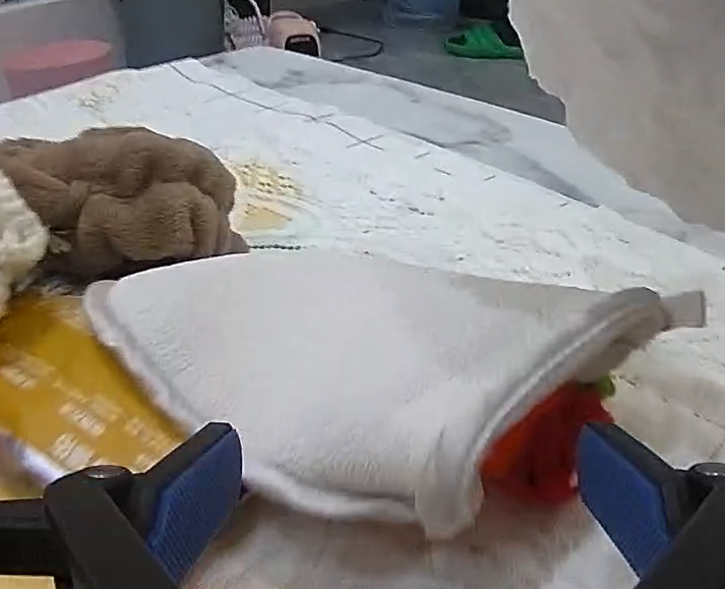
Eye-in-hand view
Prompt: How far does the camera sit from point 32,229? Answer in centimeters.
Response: approx. 20.5 centimeters

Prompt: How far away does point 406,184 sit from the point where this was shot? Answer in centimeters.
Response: approx. 39.2 centimeters

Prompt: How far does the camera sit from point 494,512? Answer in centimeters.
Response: approx. 20.2 centimeters

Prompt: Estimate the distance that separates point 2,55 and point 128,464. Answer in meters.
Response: approx. 1.611 meters

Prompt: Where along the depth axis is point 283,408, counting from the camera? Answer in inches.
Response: approx. 7.2 inches

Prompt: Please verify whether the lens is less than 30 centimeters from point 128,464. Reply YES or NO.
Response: YES

